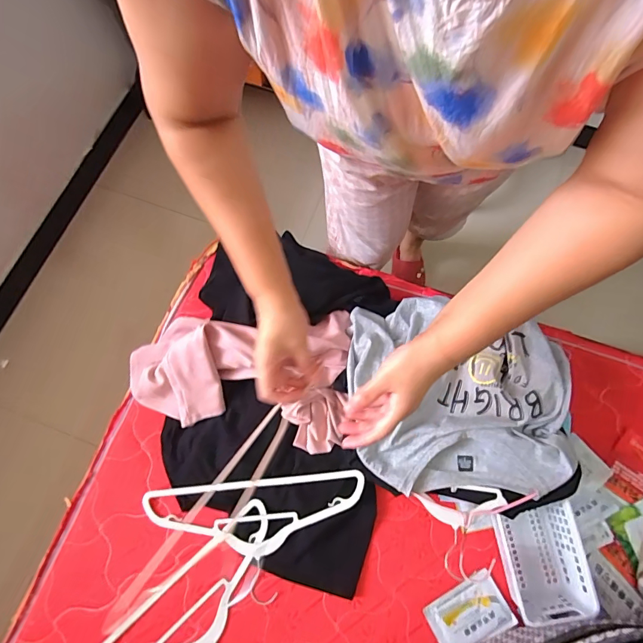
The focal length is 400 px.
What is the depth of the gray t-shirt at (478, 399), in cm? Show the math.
Endpoints: (348, 395), (571, 395)
True span ≈ 41.4 cm
Apparent span = 571 − 348 = 223 px
Depth = focal length × true span / apparent span = 400 × 41.4 / 223 = 74.3 cm
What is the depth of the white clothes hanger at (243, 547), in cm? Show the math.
Endpoints: (144, 510), (365, 486)
True span ≈ 39.6 cm
Apparent span = √((365 − 144)² + (510 − 486)²) = 222 px
Depth = focal length × true span / apparent span = 400 × 39.6 / 222 = 71.4 cm
